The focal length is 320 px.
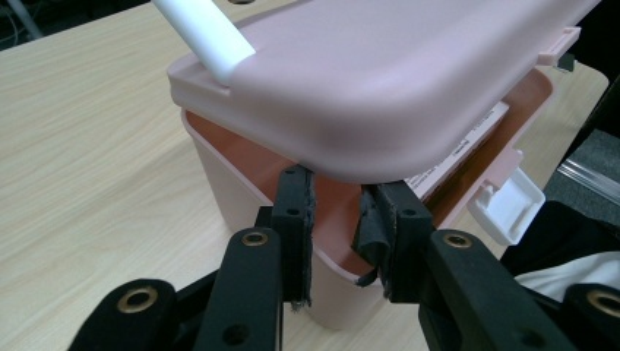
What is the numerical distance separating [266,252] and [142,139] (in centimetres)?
32.1

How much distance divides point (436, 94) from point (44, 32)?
6.482 ft

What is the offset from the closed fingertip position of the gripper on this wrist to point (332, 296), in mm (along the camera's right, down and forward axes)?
(2, 53, 46)

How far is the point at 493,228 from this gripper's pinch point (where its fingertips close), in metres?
0.108

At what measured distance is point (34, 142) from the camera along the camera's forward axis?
326 millimetres

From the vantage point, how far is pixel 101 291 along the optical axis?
24.2 cm

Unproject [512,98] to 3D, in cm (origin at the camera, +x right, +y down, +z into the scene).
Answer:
(15.7, -6.0, 24.4)

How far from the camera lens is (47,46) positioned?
1.393 ft

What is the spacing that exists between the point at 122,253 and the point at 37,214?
0.092 metres

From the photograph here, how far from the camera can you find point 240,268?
6.1 cm

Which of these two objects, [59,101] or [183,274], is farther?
[59,101]

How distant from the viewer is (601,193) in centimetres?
109.4

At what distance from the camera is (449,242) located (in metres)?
0.071

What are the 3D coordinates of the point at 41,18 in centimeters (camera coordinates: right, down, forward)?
(-129.8, -76.1, 152.6)

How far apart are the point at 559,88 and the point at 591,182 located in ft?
3.191

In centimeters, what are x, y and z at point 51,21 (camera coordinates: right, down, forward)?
(-124.2, -74.3, 151.6)

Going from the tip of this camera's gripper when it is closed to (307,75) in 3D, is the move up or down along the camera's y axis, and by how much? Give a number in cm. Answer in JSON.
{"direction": "up", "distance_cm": 3.7}

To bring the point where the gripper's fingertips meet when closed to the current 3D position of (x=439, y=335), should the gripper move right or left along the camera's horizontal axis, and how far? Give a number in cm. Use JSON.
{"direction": "right", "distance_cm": 1.8}

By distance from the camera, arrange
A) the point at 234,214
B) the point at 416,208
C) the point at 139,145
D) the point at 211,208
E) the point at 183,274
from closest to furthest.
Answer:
the point at 416,208, the point at 234,214, the point at 183,274, the point at 211,208, the point at 139,145

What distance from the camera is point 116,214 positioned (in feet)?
0.924

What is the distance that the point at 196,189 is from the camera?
301 mm

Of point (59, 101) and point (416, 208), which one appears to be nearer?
point (416, 208)

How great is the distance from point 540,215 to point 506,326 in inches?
14.89

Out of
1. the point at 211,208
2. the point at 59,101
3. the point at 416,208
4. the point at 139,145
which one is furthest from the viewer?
the point at 59,101

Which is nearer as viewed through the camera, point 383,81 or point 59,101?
point 383,81

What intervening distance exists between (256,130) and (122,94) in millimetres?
331

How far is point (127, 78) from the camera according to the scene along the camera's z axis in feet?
1.291
